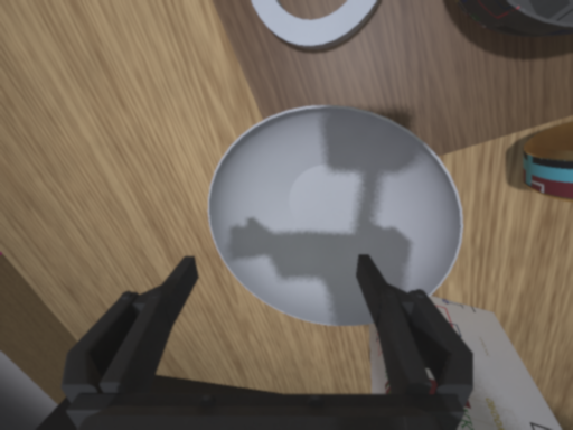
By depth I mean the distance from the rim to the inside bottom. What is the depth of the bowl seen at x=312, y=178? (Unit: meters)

0.07 m

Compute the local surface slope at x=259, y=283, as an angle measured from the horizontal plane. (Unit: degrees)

80 degrees

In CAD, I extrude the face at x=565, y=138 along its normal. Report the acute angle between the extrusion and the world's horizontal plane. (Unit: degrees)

0 degrees

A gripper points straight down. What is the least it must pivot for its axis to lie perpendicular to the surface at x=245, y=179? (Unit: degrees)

49 degrees

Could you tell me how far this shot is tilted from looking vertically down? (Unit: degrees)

31 degrees

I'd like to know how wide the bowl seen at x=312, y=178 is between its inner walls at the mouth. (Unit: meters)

0.21 m

